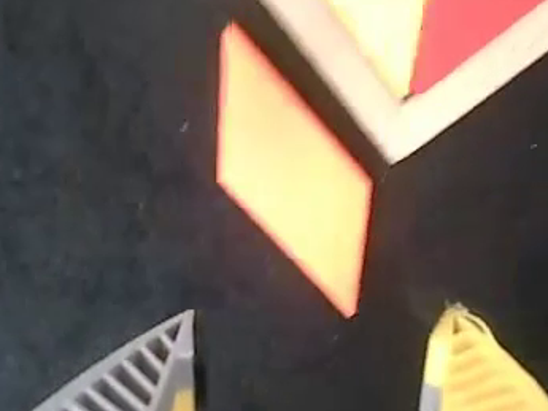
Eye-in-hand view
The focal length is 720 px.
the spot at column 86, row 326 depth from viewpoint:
7.2 inches
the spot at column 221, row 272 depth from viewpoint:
7.1 inches
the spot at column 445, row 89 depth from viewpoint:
6.4 inches
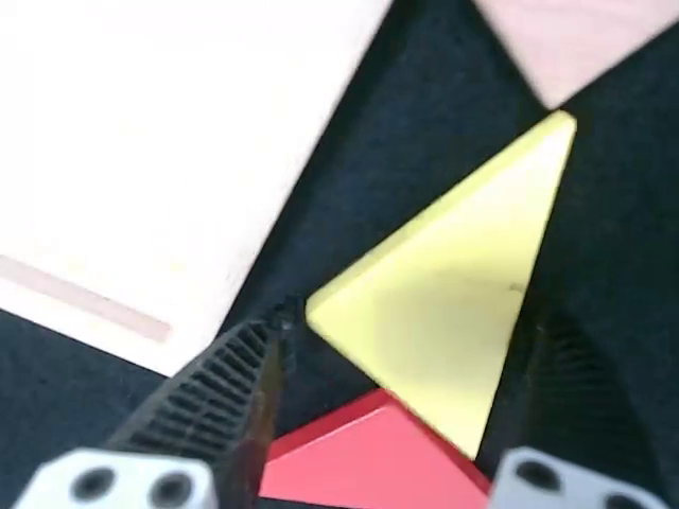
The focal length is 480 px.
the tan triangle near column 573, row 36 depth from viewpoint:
3.6 inches
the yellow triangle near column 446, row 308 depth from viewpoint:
4.8 inches
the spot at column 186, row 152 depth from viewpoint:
4.3 inches
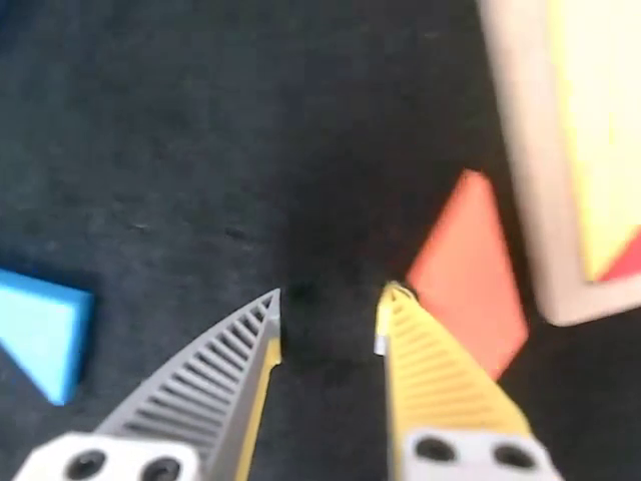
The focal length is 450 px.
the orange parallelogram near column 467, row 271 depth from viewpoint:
4.9 inches
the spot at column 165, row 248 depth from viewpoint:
4.8 inches
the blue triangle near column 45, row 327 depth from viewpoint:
4.8 inches
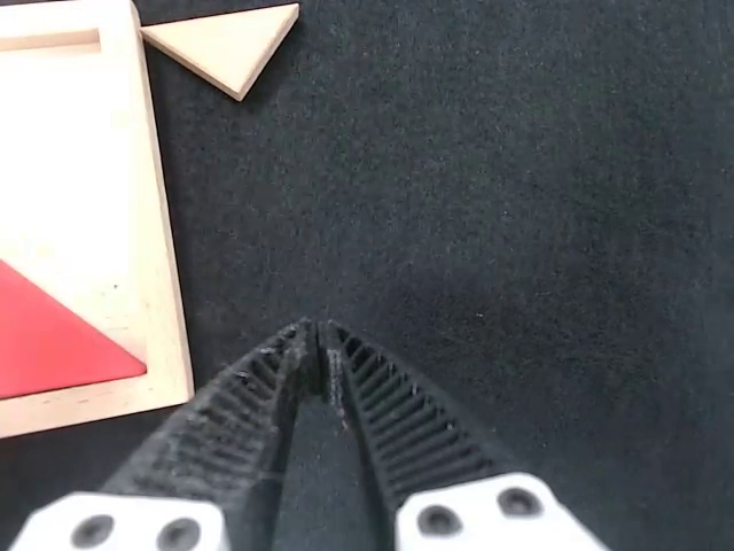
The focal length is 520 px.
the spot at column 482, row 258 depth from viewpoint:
6.7 inches
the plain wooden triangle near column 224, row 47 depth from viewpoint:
6.5 inches
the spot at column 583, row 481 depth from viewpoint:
6.6 inches
